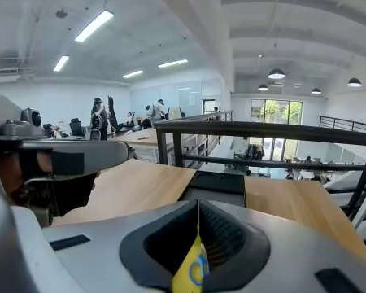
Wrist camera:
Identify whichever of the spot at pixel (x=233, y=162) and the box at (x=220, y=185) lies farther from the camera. The spot at pixel (x=233, y=162) sits farther back.
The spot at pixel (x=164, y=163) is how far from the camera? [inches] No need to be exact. The depth is 35 in.
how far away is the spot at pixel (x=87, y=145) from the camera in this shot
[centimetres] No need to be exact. The spot at pixel (x=87, y=145) sits about 9 cm away.
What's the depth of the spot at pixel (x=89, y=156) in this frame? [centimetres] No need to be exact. Roughly 10 cm from the viewpoint.
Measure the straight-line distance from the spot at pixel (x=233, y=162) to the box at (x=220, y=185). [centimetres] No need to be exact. Estimated: 36 cm.
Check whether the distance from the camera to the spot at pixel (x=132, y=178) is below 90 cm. yep
